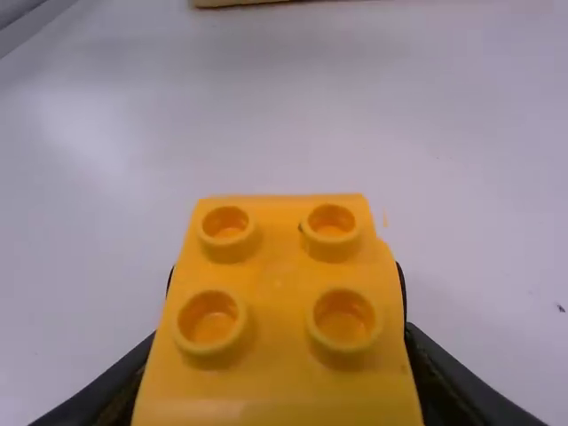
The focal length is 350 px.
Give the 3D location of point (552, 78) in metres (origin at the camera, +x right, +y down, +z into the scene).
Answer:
(0.160, -0.083, 0.207)

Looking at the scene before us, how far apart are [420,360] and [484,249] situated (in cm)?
7.6

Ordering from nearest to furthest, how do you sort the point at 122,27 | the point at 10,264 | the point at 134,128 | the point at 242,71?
the point at 10,264 → the point at 134,128 → the point at 242,71 → the point at 122,27

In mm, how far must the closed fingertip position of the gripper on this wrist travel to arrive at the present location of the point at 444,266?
66

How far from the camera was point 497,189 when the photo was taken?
14.8 centimetres

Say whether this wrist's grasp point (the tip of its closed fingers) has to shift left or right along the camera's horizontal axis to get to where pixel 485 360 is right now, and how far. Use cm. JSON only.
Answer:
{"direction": "right", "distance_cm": 5.8}

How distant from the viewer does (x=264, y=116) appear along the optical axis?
20.1 cm

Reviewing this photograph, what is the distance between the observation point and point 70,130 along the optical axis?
0.208 metres

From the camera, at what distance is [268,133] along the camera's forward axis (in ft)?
0.623

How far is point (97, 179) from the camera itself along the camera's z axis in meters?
0.174

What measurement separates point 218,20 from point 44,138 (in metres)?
0.197

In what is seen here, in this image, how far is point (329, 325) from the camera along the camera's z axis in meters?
0.066

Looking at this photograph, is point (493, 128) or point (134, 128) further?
point (134, 128)

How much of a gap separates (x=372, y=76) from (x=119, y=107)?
0.165 meters

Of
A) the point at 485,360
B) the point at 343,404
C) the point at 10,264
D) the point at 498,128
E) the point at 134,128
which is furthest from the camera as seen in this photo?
the point at 134,128

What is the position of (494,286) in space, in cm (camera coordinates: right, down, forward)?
(7.1, 2.4, 11.7)

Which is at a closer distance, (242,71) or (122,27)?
(242,71)

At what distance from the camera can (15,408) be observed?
102mm

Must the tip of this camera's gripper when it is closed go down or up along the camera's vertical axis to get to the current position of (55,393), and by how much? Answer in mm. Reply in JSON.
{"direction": "down", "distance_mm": 19}

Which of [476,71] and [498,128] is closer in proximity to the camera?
[498,128]

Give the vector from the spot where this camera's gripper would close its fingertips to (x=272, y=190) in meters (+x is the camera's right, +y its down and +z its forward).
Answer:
(-0.006, -0.047, 0.063)

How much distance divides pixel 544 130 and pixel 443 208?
0.082 m

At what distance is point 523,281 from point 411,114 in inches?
4.26

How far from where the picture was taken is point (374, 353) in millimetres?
62

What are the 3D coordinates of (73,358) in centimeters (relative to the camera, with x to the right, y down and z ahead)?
(-6.8, 4.6, 11.1)

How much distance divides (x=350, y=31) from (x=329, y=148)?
0.519ft

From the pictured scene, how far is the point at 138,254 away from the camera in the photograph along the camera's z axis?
0.139m
